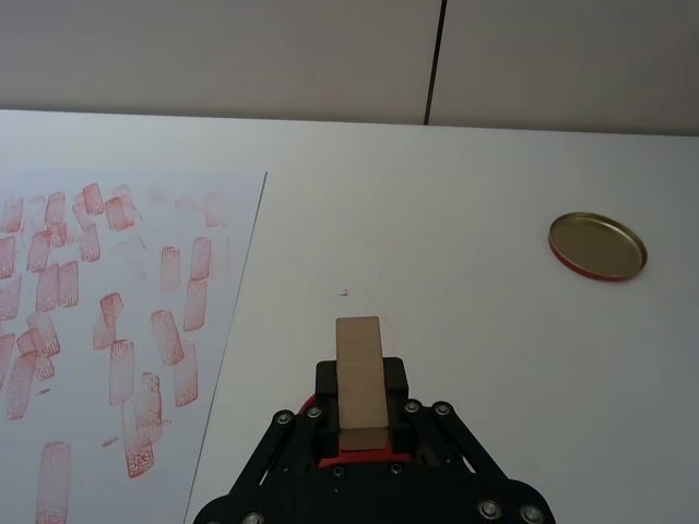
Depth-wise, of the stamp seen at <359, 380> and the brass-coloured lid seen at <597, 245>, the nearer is the stamp.
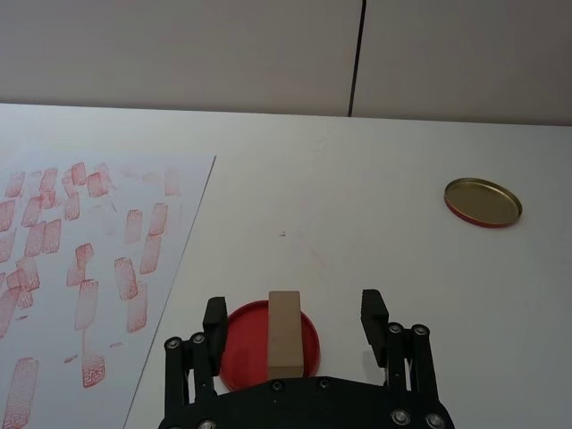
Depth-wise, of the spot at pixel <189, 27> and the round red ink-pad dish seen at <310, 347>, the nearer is the round red ink-pad dish seen at <310, 347>.
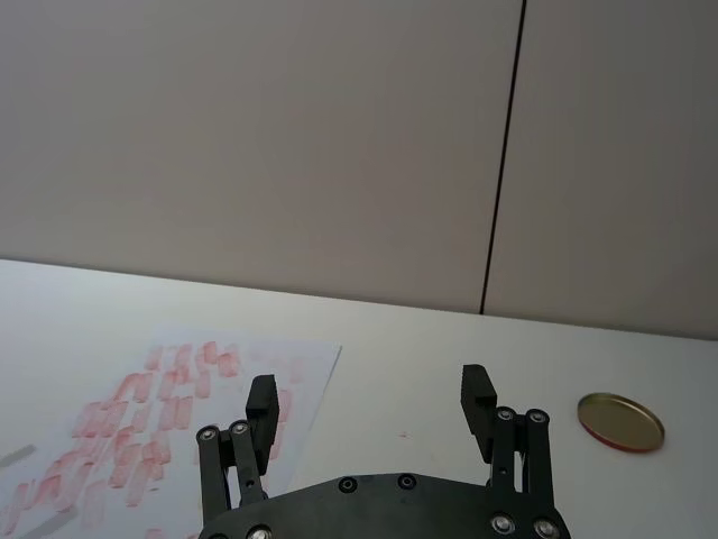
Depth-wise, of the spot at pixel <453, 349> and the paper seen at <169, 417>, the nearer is the paper seen at <169, 417>.
